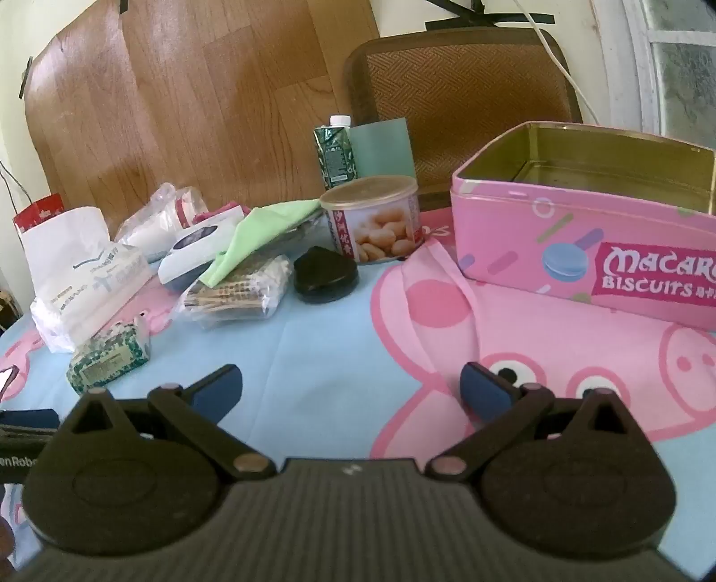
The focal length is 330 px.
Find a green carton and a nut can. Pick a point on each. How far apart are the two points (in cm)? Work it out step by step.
Green carton: pixel (337, 152), depth ≈ 40.8 cm
Nut can: pixel (374, 220), depth ≈ 24.2 cm
Difference in the image plane ≈ 12.9 cm
Depth difference = 40.8 − 24.2 = 16.6 cm
Distance = √(difference in the image plane² + depth difference²) = √(12.9² + 16.6²) = 21.0 cm
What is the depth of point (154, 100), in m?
0.437
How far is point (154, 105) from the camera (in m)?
0.442
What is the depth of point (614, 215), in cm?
11.7
